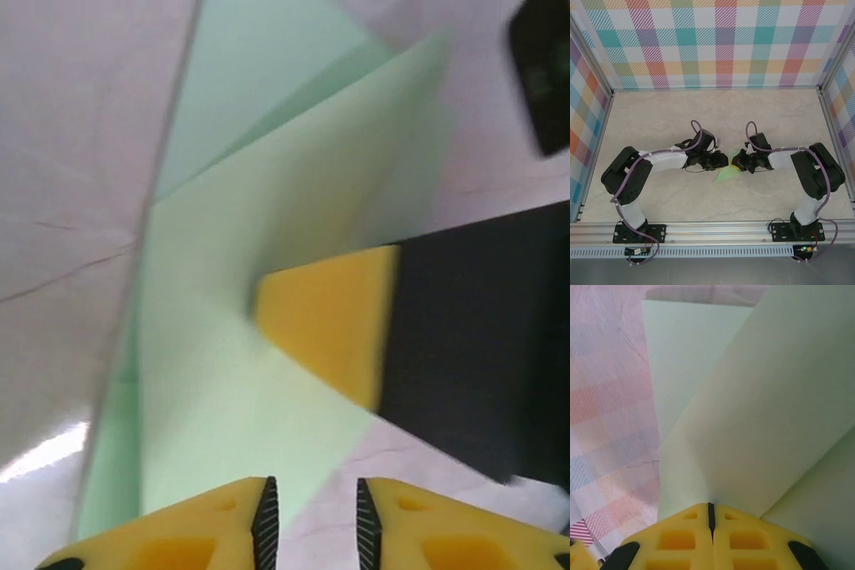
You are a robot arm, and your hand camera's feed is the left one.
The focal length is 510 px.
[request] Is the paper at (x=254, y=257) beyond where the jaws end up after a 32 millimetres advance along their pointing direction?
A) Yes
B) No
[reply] A
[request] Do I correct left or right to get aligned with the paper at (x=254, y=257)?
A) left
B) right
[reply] A
